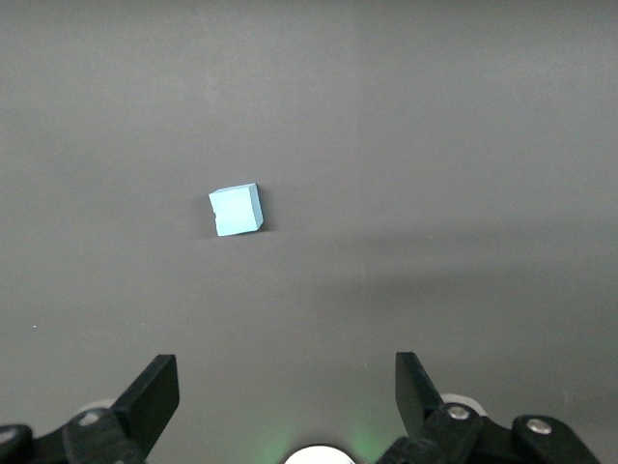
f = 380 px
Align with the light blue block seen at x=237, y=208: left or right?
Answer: Going by the photo, left.
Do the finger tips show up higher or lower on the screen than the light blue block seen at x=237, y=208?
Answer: The finger tips are lower in the image.
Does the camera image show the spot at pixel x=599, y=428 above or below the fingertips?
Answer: In the camera image, the spot at pixel x=599, y=428 is below the fingertips.
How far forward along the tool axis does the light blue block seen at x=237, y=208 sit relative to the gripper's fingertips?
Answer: Roughly 0.376 meters.
